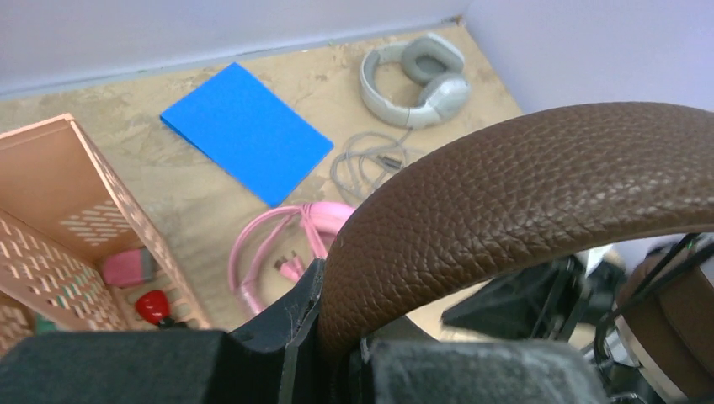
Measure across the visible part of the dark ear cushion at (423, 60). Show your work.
Real size: about 9.8 cm
Edges: (402, 68), (452, 51)
Apparent size = sqrt((452 - 402)^2 + (68 - 51)^2) = 53 px
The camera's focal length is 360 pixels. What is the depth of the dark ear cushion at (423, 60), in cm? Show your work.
Depth = focal length * real size / apparent size = 360 * 9.8 / 53 = 66.6 cm
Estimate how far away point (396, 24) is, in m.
0.785
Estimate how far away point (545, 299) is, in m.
0.312
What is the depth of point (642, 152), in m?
0.059
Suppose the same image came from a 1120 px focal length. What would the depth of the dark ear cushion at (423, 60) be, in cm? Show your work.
Depth = focal length * real size / apparent size = 1120 * 9.8 / 53 = 207.1 cm
